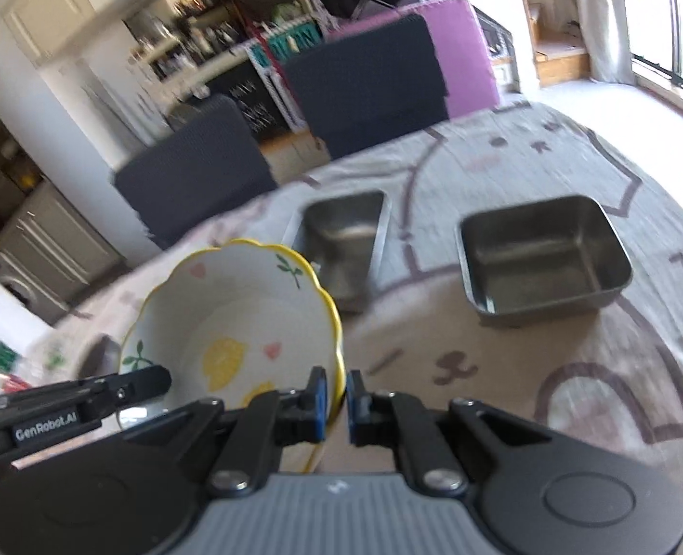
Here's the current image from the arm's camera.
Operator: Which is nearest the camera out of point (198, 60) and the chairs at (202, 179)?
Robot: The chairs at (202, 179)
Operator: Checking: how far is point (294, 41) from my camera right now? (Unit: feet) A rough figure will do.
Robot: 5 ft
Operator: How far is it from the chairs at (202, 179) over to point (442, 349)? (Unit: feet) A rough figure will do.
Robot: 3 ft
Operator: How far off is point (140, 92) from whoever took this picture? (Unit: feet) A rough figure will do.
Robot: 6 ft
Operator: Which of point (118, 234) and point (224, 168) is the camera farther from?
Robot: Point (118, 234)
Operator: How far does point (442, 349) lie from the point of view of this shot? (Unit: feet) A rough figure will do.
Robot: 1 ft
